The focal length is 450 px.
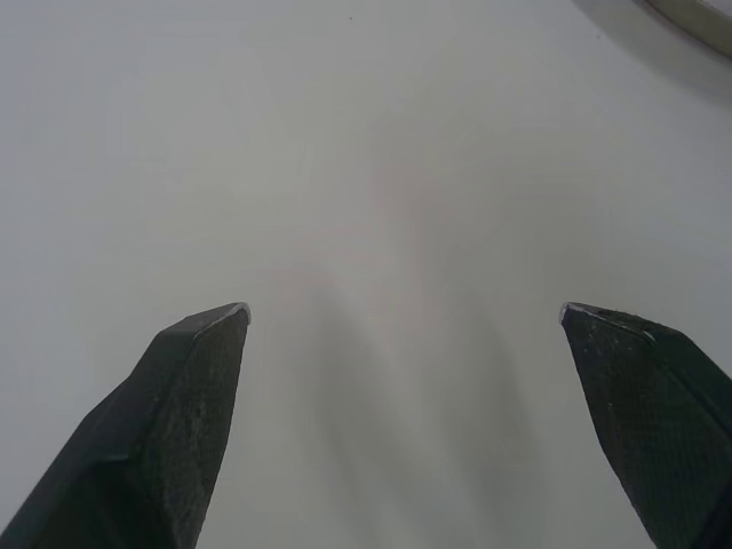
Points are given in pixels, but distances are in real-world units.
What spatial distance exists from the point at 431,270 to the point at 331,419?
2.18 inches

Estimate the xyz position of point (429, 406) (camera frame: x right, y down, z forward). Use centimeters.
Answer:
(1.8, 4.0, 13.4)

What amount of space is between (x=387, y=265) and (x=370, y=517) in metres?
0.075

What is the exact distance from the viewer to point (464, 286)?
0.452 ft

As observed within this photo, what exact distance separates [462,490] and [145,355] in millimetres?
97

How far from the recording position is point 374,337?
0.141m

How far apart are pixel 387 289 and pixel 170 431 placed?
0.295ft

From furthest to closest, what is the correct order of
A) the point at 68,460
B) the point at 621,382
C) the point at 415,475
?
1. the point at 415,475
2. the point at 621,382
3. the point at 68,460

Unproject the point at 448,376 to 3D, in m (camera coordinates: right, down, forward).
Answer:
(0.024, 0.031, 0.134)

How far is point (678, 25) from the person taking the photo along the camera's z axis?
0.146 metres

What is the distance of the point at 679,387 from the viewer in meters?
0.064

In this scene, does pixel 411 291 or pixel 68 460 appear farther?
pixel 411 291

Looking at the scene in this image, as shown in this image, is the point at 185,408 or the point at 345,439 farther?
the point at 345,439

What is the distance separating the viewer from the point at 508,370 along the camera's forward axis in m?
0.129

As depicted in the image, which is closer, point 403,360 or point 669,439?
point 669,439

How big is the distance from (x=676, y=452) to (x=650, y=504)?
0.012m

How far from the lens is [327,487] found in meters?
0.133

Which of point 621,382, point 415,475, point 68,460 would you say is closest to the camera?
point 68,460

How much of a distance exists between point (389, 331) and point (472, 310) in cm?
2.6

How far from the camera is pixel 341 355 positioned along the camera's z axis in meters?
0.141

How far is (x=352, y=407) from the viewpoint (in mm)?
138

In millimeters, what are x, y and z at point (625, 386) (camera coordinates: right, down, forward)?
(44, 19, 77)

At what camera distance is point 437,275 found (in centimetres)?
14.1
